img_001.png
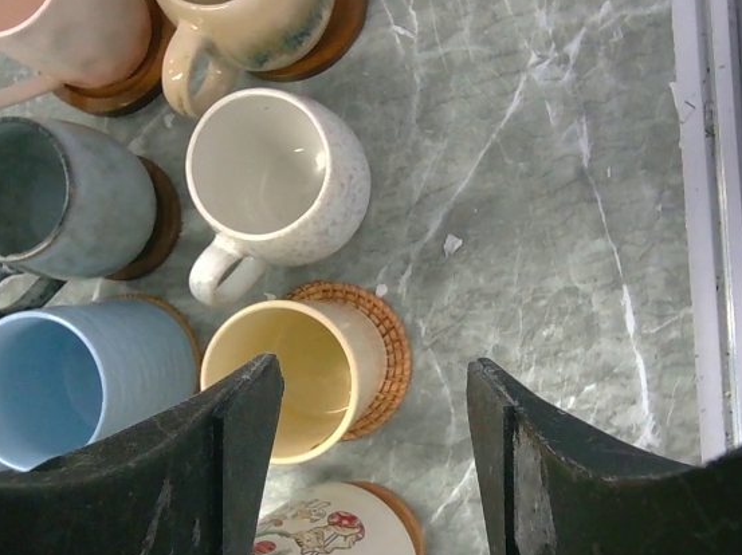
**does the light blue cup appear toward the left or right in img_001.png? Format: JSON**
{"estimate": "left"}

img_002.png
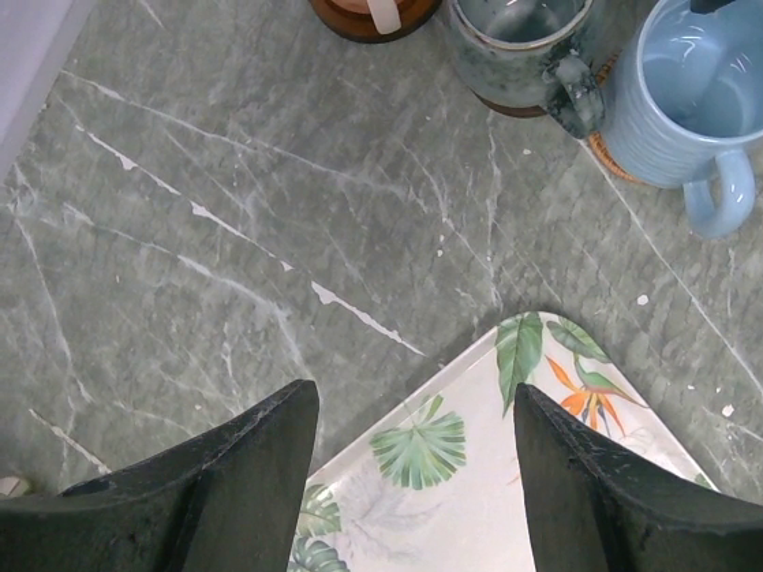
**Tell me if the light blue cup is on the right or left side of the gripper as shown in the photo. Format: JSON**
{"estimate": "right"}

